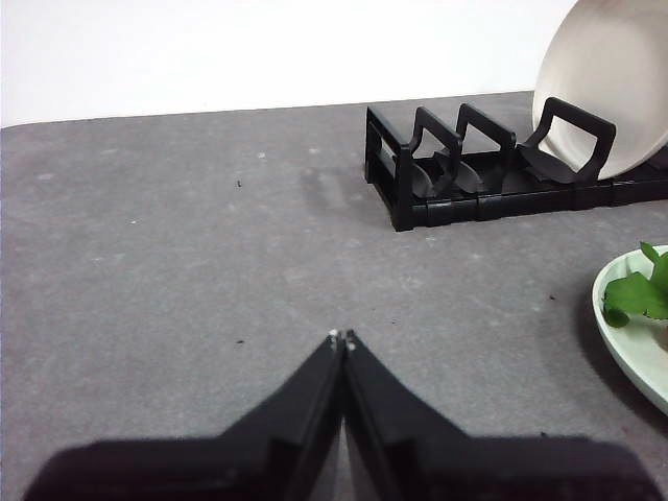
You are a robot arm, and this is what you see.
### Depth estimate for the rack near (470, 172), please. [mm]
457

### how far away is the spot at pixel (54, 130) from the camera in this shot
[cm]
65.5

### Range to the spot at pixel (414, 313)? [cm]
32.8

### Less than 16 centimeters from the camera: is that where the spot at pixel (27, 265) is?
no

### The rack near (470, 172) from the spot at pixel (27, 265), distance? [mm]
392

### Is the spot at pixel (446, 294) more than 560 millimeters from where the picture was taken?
no

